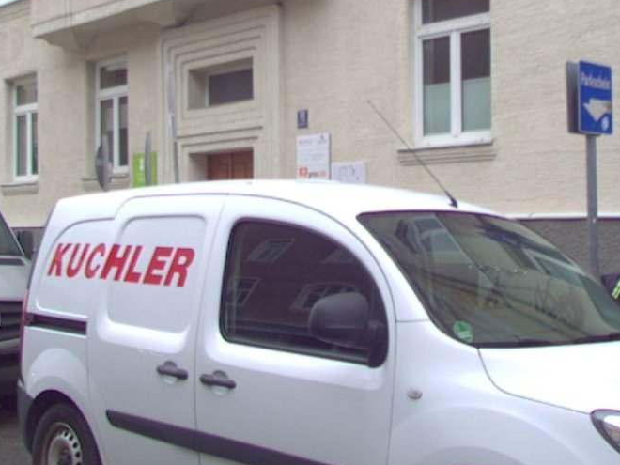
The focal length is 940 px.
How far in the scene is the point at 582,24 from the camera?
32.0 ft

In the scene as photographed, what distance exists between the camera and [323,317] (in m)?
3.94

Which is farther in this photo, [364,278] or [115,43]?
[115,43]

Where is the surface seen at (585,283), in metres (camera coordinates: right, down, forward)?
(1.36, 0.24, 4.64)

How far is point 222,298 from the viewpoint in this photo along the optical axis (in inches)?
162

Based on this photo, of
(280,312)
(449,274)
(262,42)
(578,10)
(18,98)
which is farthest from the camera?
(18,98)

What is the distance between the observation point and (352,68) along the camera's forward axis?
12.0 m

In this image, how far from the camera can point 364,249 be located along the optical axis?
361 centimetres

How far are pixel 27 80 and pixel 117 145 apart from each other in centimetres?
320

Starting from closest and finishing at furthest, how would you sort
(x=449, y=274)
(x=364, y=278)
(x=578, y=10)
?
(x=449, y=274)
(x=364, y=278)
(x=578, y=10)

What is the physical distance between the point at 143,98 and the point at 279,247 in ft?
37.9

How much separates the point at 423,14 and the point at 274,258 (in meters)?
8.09

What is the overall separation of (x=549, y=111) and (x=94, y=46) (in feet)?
29.2

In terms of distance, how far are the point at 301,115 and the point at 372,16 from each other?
1.69 m

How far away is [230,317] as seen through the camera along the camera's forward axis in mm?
4081

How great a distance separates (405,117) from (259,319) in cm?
754

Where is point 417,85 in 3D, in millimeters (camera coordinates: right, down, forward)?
(1326, -1760, 11506)

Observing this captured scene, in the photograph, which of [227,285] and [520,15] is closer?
[227,285]

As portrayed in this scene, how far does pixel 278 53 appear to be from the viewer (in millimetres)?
12854

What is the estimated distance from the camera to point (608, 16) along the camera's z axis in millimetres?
9560

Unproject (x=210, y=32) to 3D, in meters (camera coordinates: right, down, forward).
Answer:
(-1.47, -2.89, 13.83)

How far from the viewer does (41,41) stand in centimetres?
1640

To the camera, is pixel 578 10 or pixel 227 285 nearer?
pixel 227 285
